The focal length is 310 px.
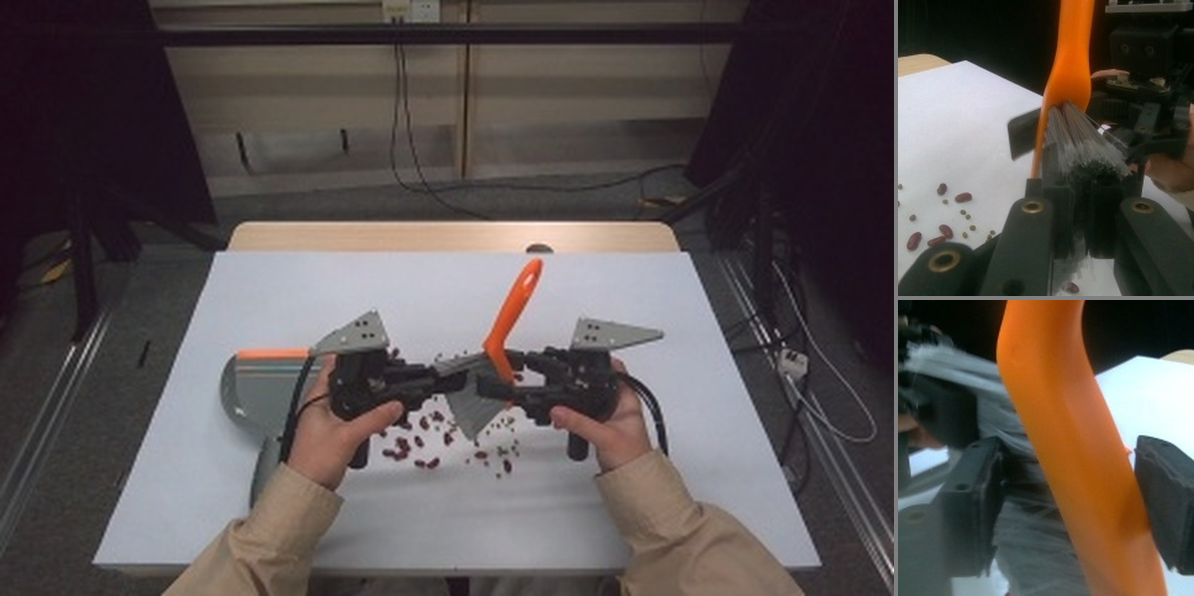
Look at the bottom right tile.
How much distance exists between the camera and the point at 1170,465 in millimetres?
80

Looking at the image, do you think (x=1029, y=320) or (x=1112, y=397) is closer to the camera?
(x=1029, y=320)

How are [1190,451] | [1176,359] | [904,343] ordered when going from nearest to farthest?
[904,343], [1190,451], [1176,359]

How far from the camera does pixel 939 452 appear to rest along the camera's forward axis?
47.8cm

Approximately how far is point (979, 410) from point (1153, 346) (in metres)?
1.22

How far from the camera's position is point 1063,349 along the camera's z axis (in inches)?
2.85

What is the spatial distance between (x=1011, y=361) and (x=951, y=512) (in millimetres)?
37

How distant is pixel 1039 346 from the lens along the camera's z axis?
7.0cm

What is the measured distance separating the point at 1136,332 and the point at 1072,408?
4.012 feet

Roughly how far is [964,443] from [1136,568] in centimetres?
7.6

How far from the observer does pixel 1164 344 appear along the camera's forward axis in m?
1.19

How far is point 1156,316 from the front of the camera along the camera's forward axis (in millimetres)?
1152

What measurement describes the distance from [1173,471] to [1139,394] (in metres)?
0.40

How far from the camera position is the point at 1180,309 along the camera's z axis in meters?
1.14

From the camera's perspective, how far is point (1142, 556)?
0.291ft

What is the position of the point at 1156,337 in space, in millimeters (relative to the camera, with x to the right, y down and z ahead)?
(423, -424, 1182)

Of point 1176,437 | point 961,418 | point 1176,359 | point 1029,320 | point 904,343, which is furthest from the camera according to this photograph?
point 1176,359

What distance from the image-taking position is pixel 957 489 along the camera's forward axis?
0.07 metres

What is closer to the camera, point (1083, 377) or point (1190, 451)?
point (1083, 377)

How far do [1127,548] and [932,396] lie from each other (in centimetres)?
9.1

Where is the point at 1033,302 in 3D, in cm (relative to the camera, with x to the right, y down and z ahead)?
(-0.3, -3.2, 6.8)

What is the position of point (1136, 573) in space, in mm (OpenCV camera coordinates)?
(25, 35, 87)

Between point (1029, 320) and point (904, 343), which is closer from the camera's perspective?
point (1029, 320)
